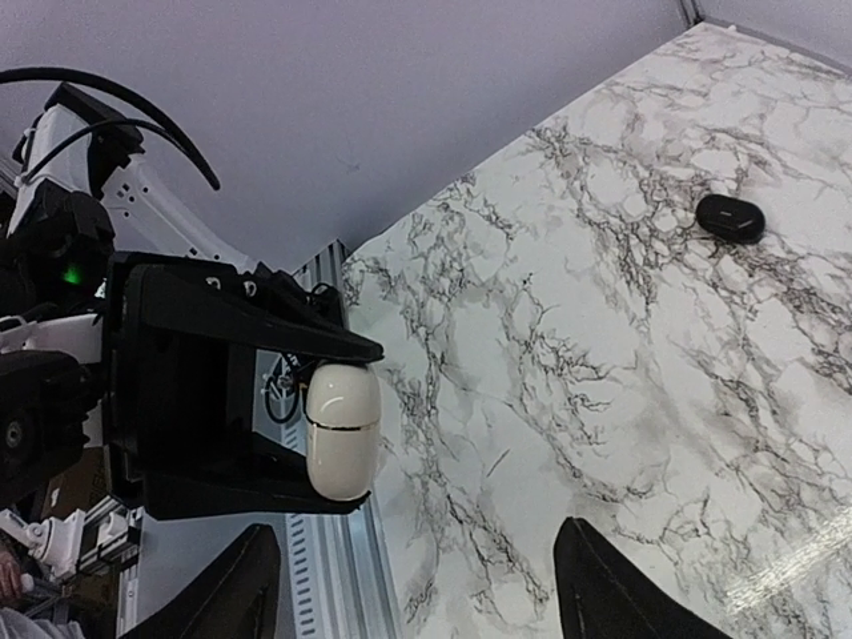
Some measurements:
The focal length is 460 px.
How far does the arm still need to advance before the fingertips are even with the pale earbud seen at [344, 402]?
about 0.043 meters
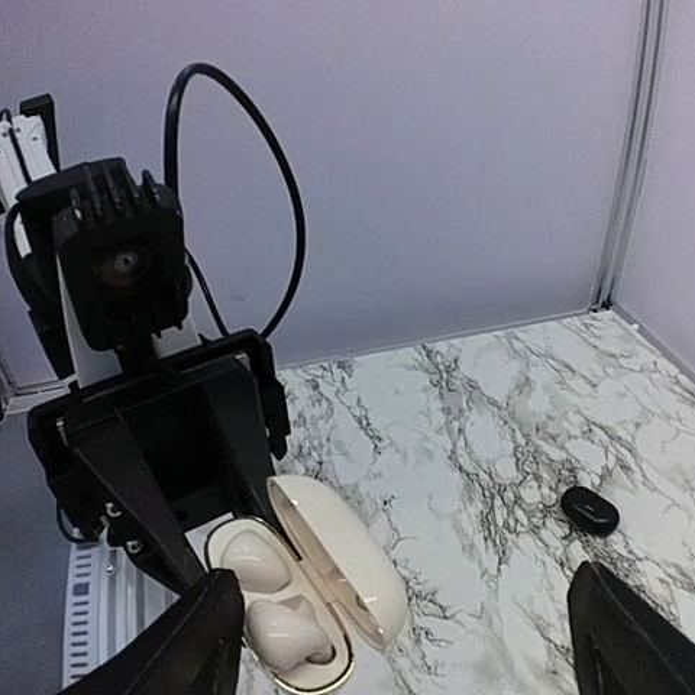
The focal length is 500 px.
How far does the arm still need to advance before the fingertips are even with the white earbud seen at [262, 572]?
about 0.014 meters
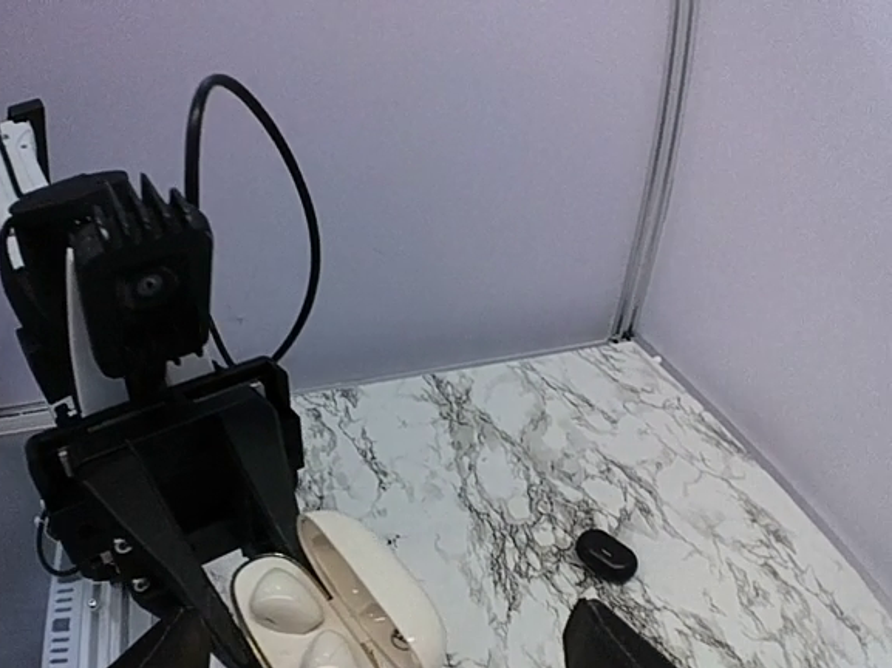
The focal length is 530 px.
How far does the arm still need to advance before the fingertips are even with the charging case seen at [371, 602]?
about 0.021 meters
